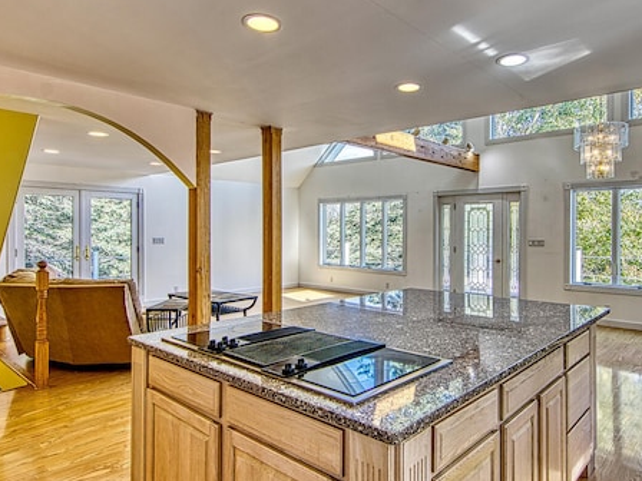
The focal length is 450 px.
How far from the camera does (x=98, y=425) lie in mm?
3327

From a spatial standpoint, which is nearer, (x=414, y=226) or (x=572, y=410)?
(x=572, y=410)

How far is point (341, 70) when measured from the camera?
8.69 feet

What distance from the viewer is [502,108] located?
3286 millimetres

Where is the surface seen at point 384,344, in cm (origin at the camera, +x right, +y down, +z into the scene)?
(26, 41, 178)

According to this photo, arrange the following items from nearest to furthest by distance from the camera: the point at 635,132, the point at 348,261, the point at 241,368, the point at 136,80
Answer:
the point at 241,368, the point at 136,80, the point at 635,132, the point at 348,261

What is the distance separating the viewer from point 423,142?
6.12 metres

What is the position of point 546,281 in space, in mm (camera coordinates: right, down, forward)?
(3354, 608, 6367)

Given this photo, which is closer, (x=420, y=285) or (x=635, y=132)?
(x=635, y=132)

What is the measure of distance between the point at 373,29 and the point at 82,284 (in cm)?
353

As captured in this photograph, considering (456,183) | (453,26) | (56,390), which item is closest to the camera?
(453,26)

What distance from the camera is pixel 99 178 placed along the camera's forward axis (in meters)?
7.79

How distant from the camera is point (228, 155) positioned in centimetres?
584

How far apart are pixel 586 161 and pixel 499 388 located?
4.37 meters

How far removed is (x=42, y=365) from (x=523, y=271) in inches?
237

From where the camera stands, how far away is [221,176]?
8972 millimetres

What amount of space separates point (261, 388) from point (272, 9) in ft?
5.00

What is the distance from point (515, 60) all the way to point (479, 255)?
534 centimetres

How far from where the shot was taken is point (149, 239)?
8.33 metres

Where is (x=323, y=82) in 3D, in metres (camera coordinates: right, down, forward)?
(0.02, -1.02, 2.87)

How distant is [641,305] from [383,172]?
482 cm

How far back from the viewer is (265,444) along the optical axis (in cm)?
143

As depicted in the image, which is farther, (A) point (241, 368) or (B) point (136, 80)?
(B) point (136, 80)
